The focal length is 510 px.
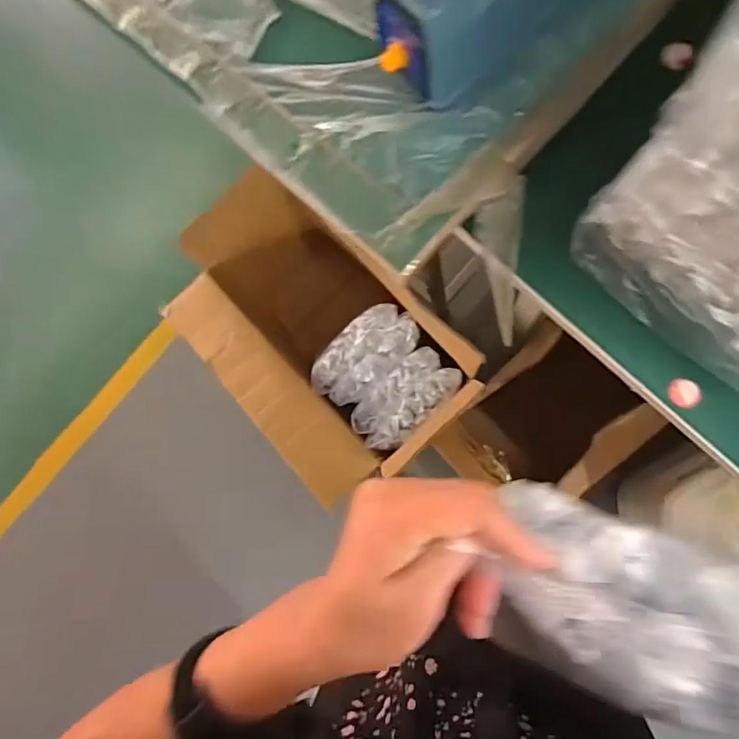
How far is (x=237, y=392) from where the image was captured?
0.96 meters

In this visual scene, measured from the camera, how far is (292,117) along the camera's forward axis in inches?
18.56

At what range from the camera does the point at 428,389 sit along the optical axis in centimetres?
98.5

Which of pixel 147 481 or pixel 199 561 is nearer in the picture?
pixel 147 481

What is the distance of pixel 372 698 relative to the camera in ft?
1.49

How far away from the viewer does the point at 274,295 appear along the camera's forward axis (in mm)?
1230

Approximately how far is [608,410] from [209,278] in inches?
31.99

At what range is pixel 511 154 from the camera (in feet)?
1.42

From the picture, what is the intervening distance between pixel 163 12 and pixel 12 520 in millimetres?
1490

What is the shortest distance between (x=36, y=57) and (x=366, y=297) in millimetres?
1876

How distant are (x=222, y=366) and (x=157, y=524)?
847 mm

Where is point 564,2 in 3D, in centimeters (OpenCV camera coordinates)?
(14.6, -27.1, 39.3)

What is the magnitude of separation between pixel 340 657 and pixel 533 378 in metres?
0.89

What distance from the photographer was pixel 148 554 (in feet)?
5.28

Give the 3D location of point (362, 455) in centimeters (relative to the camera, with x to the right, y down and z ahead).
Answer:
(-1.1, 16.0, 93.6)

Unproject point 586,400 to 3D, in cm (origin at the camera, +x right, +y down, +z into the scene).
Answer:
(41.1, 6.0, 95.3)

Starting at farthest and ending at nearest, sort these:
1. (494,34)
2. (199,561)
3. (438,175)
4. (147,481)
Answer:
(199,561) > (147,481) > (438,175) > (494,34)

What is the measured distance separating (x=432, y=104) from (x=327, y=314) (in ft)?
3.06

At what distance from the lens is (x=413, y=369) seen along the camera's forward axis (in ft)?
3.32

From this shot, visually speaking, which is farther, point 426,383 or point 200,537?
point 200,537

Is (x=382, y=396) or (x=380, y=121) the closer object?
(x=380, y=121)

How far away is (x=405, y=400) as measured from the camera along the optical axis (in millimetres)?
995

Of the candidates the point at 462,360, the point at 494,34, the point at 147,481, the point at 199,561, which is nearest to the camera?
the point at 494,34
